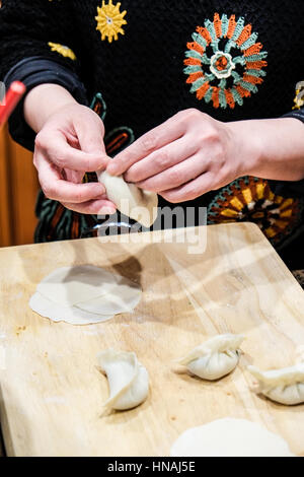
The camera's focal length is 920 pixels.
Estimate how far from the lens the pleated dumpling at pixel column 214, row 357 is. Depth: 73.0 cm.
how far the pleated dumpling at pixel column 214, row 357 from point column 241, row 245 Approximately 19.4 cm.
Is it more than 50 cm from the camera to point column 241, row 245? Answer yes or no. yes
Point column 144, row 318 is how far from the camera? 80.2 cm.
